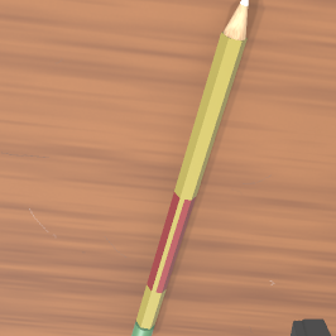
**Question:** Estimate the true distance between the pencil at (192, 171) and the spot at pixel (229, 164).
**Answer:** 1.5 cm

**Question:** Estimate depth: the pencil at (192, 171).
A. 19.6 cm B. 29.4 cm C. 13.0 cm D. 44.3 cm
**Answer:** A.

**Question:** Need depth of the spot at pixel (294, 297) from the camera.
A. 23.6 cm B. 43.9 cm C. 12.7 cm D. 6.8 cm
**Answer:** A.

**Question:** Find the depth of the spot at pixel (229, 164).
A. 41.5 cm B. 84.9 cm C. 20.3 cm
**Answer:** C.

